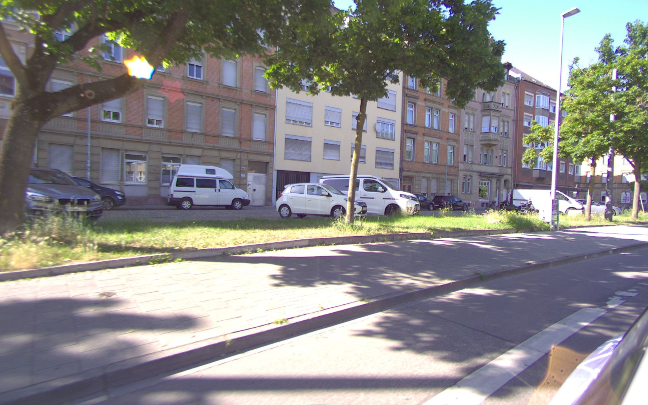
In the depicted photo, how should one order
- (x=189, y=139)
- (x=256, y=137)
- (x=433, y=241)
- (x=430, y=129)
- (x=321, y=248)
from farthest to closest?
(x=430, y=129)
(x=256, y=137)
(x=189, y=139)
(x=433, y=241)
(x=321, y=248)

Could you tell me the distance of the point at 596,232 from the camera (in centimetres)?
1310

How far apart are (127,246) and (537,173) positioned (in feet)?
169

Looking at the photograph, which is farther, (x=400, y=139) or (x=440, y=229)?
(x=400, y=139)

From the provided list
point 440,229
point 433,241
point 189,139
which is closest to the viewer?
point 433,241

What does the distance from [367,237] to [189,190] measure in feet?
43.3

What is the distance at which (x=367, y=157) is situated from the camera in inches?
1207

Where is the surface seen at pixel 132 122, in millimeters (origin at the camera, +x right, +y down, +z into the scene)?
(-11361, -4440, 20377)

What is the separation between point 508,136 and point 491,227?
3622cm

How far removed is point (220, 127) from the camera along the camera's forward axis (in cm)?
2333

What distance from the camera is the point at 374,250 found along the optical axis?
298 inches

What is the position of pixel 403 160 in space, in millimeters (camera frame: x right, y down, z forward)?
(8339, -3658, 33155)

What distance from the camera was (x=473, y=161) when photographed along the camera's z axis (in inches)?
1546

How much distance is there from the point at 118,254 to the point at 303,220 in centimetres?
588

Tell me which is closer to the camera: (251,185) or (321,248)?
(321,248)

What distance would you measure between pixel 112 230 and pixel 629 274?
35.7 feet

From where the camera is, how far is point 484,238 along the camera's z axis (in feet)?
33.6

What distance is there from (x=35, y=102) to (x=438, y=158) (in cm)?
3549

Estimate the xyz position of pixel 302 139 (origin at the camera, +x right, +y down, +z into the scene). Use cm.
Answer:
(-138, -460, 2698)

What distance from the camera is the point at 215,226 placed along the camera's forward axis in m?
8.49

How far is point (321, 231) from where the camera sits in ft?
27.7

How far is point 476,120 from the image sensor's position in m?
39.4

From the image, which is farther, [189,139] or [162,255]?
[189,139]
